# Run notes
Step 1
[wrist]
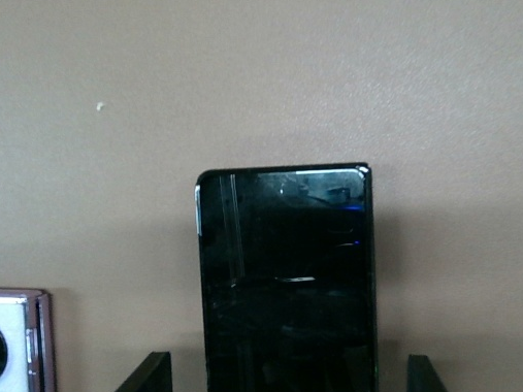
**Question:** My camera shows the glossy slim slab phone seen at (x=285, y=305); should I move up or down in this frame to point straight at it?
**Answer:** up

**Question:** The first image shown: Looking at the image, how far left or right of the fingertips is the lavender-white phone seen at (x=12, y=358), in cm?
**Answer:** 12.0 cm left

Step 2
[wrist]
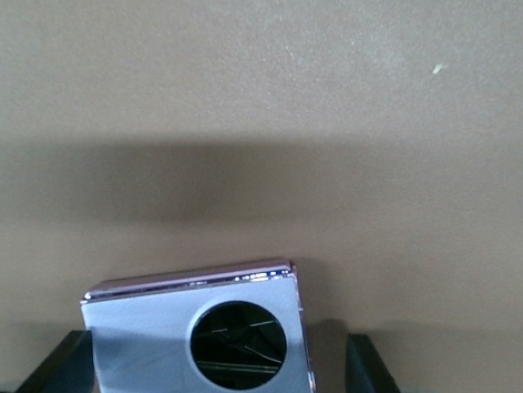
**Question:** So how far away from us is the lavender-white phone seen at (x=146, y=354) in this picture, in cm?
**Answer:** 14.3 cm

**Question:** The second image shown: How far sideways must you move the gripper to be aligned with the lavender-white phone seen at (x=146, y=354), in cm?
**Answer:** 2.4 cm left

